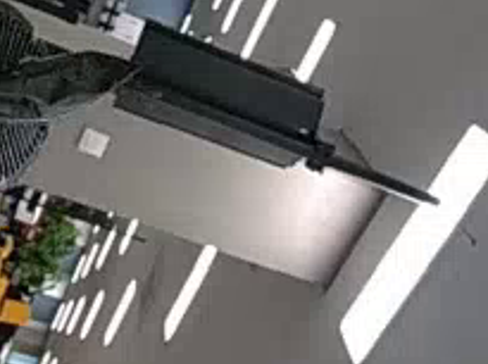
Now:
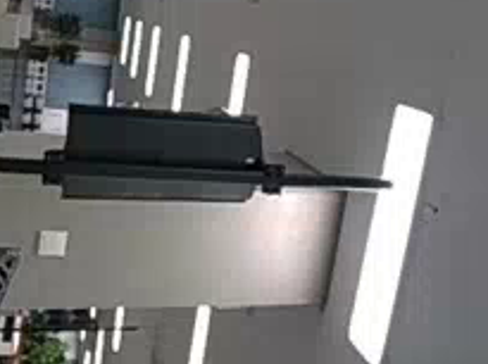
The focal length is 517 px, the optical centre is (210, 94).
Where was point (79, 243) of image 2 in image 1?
[118, 151]
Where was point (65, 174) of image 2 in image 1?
[123, 86]
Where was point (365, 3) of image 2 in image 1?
[477, 9]
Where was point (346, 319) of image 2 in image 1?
[344, 309]
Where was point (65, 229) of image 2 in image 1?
[109, 134]
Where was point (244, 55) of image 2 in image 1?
[330, 23]
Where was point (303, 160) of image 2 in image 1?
[355, 146]
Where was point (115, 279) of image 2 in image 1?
[139, 195]
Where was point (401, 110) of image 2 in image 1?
[473, 131]
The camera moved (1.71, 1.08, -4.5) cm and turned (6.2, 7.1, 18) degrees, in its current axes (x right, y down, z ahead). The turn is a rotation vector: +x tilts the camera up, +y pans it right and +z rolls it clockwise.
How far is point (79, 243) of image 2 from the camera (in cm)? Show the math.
In image 1: (118, 151)
Lens distortion: small
Corrected for the turn = (118, 151) rotated by (-6.2, -7.1, -18) degrees = (81, 248)
Parallax in y = 248 − 243 = 5 px, too small to triangulate
Estimated depth ≈ 245.7 cm
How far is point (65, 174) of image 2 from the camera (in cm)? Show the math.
In image 1: (123, 86)
Lens distortion: small
Corrected for the turn = (123, 86) rotated by (-6.2, -7.1, -18) degrees = (66, 180)
Parallax in y = 180 − 174 = 6 px, too small to triangulate
Estimated depth ≈ 166.1 cm
